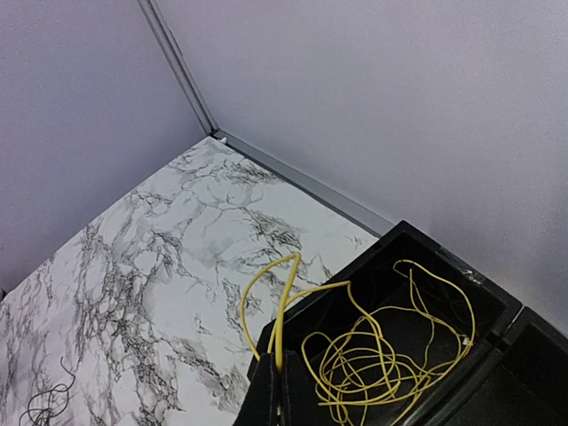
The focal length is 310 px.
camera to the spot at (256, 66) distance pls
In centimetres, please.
Roughly 37.5 cm.
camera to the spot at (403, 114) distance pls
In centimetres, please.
Roughly 22.7 cm.
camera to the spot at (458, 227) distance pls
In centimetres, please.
Roughly 24.7 cm.
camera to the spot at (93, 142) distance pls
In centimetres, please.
Roughly 60.4 cm.
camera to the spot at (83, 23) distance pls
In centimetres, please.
Roughly 47.7 cm.
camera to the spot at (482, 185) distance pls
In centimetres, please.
Roughly 19.7 cm.
